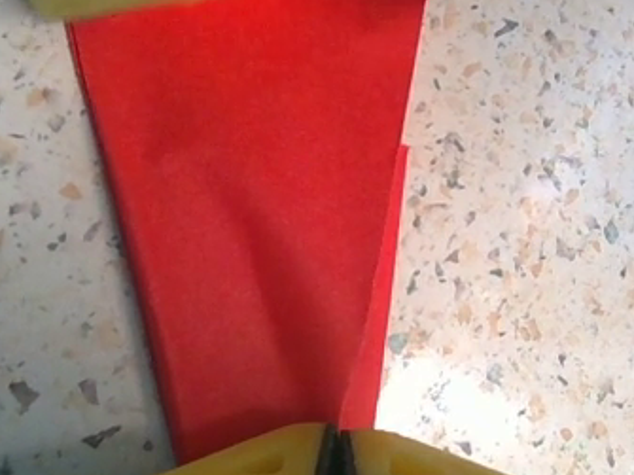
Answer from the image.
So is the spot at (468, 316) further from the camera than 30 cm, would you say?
No
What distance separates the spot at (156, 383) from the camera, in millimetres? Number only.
90
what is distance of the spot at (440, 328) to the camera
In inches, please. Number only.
4.2
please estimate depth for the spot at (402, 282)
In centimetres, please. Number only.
10.6
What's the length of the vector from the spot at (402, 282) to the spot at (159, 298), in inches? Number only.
1.4
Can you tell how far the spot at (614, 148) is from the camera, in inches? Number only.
5.0
